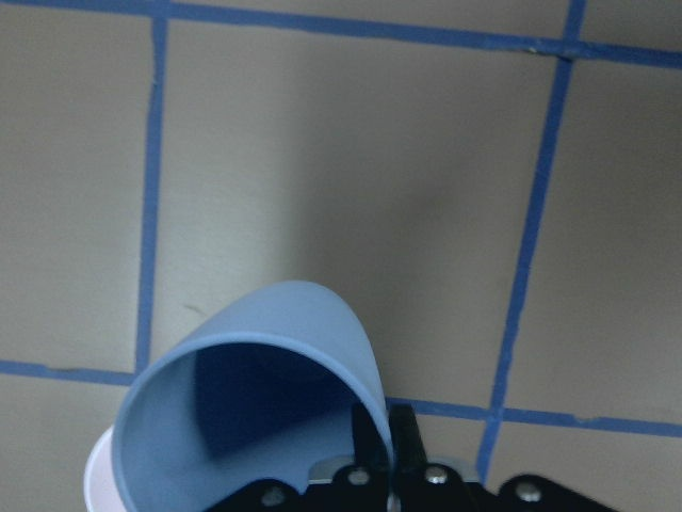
The actual distance between pixel (352,38) and pixel (330,474) is close to 9.9 in.
A string stretched from pixel (324,267) to pixel (55,134) would measure 7.3 in.
Between pixel (330,474) and pixel (425,402), the one lying at greater depth is pixel (425,402).
Pixel (98,48) has a depth from the camera of 11.6 in.
Straight-line distance, pixel (425,402) to pixel (532,65): 8.8 in.
The camera is separated from pixel (55,134) by 12.0 in.
The scene depth at pixel (352,38) is 11.5 in.
